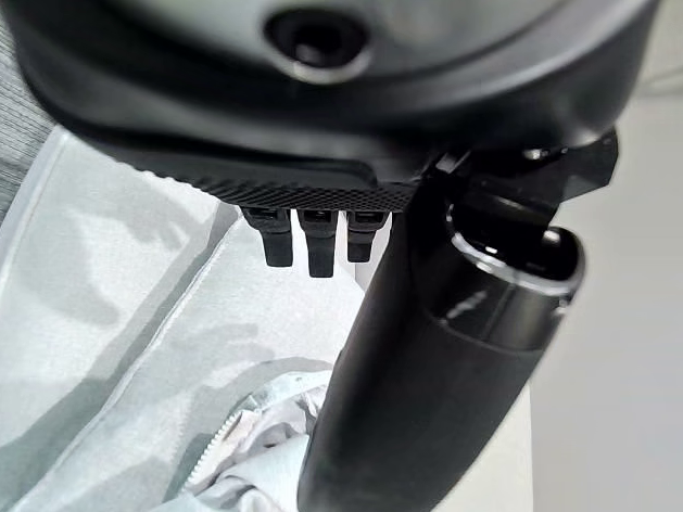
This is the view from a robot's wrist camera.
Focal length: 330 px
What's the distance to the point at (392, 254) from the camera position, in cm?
7.0 cm
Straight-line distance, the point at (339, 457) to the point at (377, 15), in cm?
9.4 cm
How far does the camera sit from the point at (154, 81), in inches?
2.1 in
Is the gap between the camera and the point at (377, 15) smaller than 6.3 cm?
Yes
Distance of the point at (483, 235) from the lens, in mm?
63 mm
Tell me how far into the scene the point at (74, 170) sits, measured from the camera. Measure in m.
0.293 m
